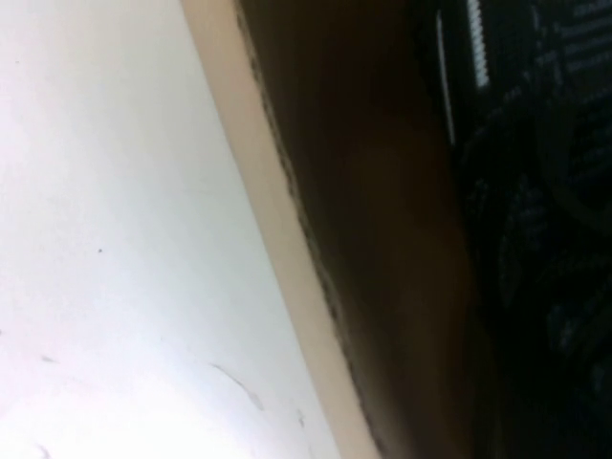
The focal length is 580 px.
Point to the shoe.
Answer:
(545, 240)

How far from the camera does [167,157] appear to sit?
0.673 ft
